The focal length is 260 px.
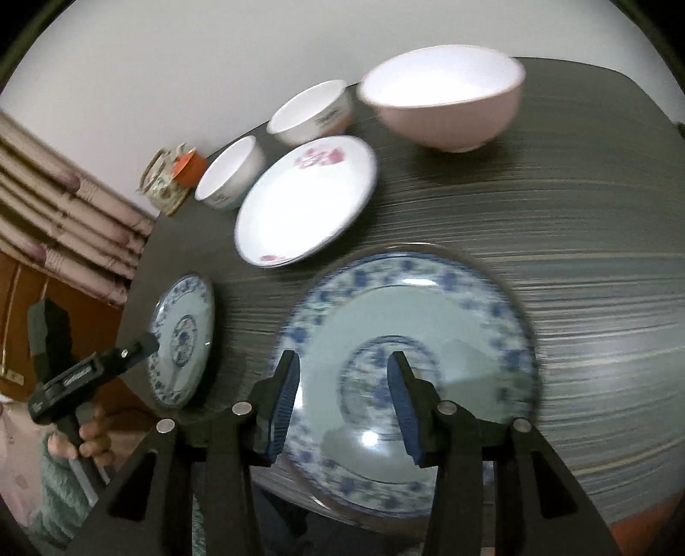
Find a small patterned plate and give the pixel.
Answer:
(184, 342)

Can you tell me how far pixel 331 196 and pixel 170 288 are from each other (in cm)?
27.0

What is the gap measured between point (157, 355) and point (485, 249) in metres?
0.417

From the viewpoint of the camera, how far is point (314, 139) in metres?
0.271

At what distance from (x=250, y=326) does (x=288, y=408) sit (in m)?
0.174

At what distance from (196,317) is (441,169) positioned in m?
0.316

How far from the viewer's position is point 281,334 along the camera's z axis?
198 millimetres

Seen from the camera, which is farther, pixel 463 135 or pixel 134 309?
pixel 134 309

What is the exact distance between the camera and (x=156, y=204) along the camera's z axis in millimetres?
484

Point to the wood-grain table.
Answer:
(600, 256)

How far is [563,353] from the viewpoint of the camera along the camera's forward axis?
118 mm

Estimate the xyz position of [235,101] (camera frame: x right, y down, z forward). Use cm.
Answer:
(-21.9, -38.2, 40.6)

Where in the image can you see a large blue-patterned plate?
[370, 314]

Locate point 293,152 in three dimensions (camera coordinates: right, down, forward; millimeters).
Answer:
(-58, -163, 283)

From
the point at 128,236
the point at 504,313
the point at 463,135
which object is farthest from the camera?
the point at 128,236

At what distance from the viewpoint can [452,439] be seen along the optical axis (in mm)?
60

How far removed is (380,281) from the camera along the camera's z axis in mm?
184

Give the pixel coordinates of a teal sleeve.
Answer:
(63, 489)

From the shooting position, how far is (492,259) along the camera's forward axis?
0.164 m

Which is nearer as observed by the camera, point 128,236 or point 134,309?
point 134,309

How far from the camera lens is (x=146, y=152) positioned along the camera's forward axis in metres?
0.526
